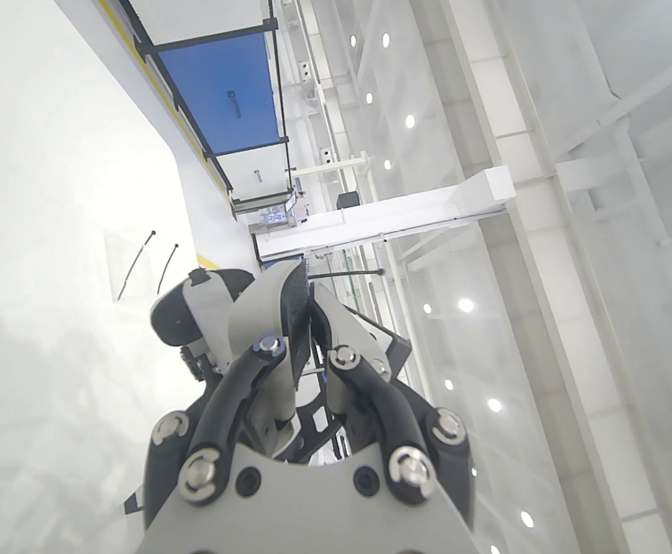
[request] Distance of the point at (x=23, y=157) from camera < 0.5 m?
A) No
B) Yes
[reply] B
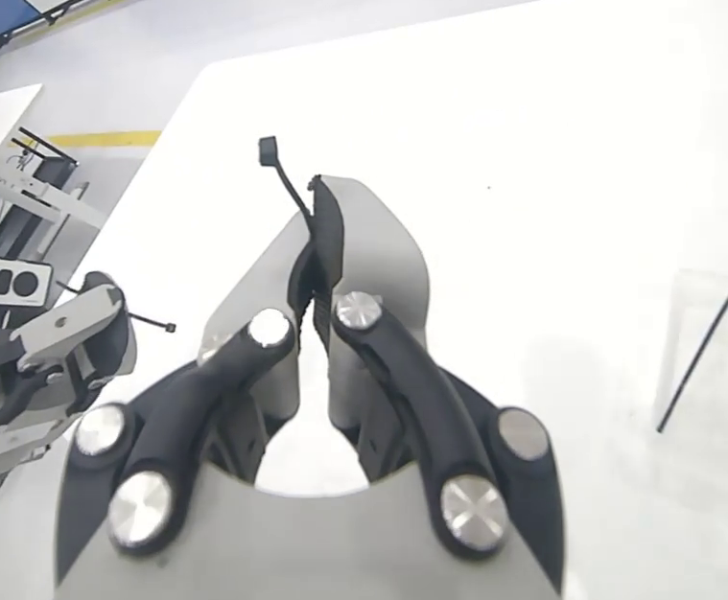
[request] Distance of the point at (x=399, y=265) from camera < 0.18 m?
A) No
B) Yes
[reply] B
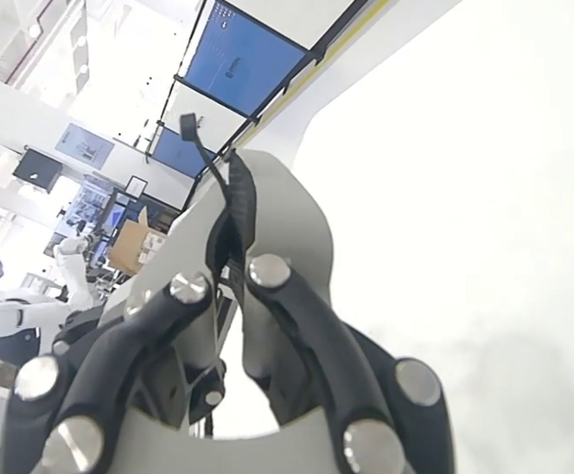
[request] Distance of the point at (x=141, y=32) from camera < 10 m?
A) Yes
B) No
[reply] A
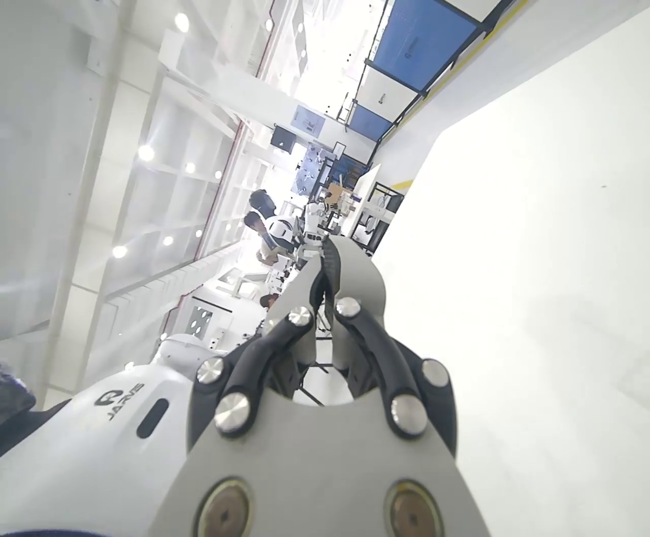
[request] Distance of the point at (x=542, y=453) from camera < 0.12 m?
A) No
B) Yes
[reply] A
